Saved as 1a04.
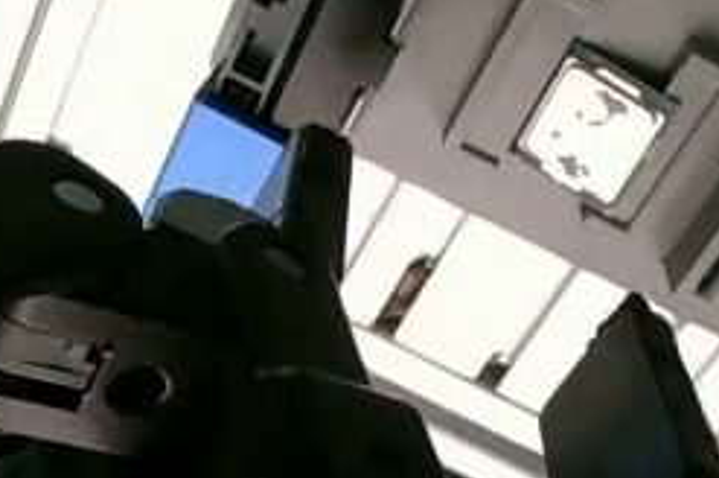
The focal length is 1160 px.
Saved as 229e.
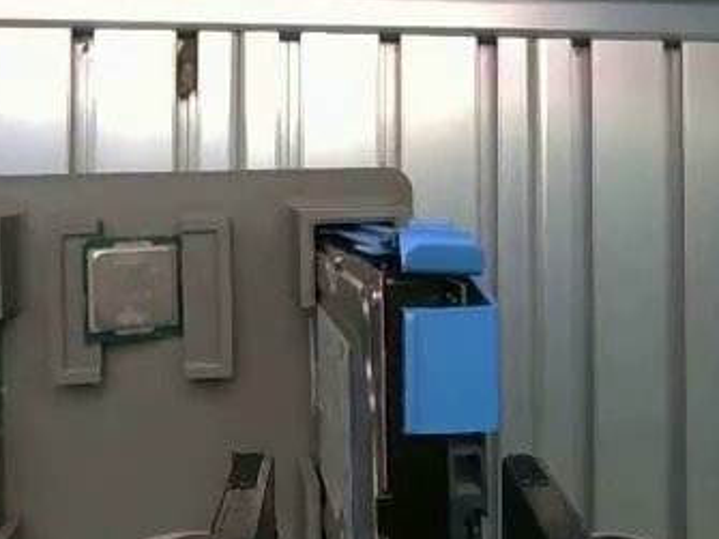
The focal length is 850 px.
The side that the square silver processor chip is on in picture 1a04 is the right.
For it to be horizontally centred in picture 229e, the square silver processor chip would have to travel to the right.
